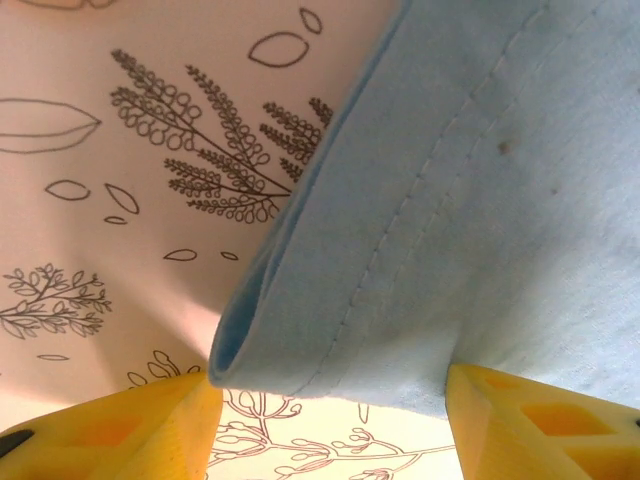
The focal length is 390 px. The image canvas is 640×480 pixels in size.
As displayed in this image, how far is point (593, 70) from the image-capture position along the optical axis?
0.06 meters

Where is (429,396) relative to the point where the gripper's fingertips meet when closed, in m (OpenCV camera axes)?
(0.024, 0.003, 0.000)

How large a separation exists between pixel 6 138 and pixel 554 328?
0.11 m

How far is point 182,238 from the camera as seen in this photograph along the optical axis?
72mm

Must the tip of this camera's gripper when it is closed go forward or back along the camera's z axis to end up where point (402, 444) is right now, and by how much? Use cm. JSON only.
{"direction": "forward", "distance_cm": 1.7}

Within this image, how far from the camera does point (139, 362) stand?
0.282 ft

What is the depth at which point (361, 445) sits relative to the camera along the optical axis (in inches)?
4.30

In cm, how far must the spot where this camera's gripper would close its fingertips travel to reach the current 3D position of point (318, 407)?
1.1

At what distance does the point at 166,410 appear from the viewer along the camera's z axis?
0.229ft

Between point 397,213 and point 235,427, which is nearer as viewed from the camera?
point 397,213

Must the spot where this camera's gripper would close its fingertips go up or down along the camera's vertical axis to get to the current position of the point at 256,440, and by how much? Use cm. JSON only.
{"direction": "down", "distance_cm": 1.9}

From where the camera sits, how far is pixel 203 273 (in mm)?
76

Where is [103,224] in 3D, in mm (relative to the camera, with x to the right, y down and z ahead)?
(-39, -3, 69)

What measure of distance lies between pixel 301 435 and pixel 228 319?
5.1 centimetres

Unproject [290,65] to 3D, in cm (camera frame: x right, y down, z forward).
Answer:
(-0.5, -2.7, 6.0)

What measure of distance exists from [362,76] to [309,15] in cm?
1.2

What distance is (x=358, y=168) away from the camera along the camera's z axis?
63 millimetres

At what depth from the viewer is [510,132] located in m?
0.06

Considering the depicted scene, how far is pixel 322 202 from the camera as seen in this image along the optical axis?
64 millimetres

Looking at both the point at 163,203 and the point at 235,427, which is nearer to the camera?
the point at 163,203

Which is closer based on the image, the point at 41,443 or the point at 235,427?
the point at 41,443

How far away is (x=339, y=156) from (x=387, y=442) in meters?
0.09

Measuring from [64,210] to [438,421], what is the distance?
0.338 feet

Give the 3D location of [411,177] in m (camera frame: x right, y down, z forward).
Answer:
(0.014, -0.010, 0.064)

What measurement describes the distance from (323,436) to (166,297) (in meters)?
0.06
